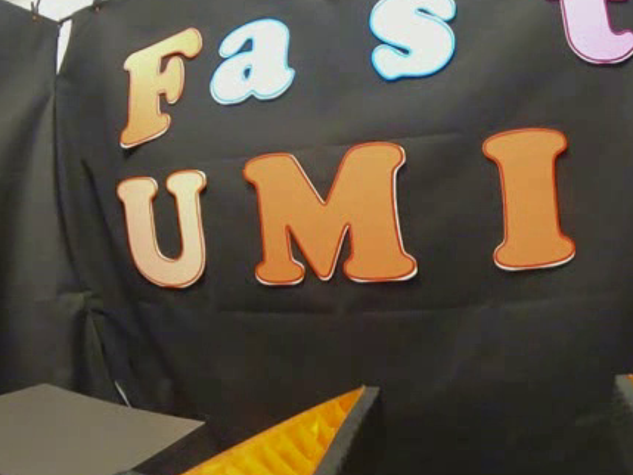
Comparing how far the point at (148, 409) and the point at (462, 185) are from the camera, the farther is the point at (148, 409).
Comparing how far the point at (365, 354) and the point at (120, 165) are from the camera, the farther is the point at (120, 165).
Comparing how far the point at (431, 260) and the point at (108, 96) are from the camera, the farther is the point at (108, 96).
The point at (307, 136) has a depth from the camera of 112.3cm.
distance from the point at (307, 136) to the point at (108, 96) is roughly 77.7cm
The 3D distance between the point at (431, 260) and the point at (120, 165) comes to 98.2cm.
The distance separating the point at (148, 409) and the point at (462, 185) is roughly 130.8cm.
